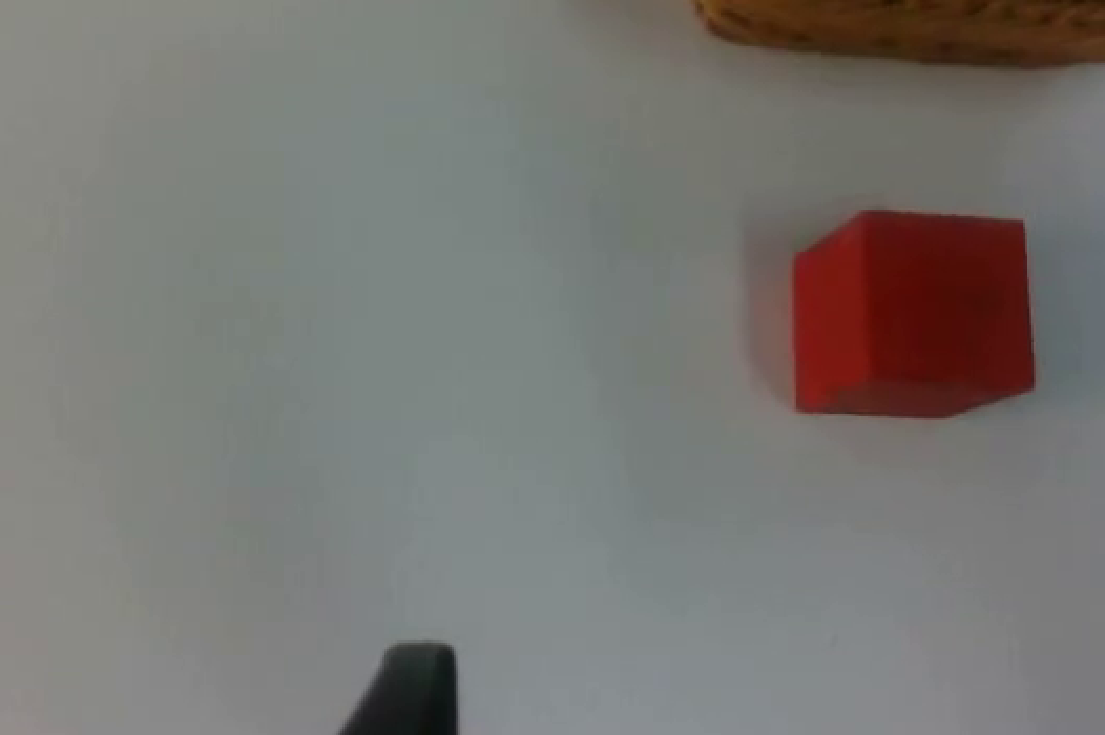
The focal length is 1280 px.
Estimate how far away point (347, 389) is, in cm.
36.6
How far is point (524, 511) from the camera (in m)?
0.368
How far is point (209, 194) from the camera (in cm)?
37.0
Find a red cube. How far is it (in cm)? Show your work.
Pixel: (910, 313)
Opposite edges: (790, 313), (1030, 313)
Apparent size = 1030 - 790 = 240 px
True size ~ 6.7 cm
Depth = focal length * true size / apparent size = 1280 * 6.7 / 240 = 35.7 cm
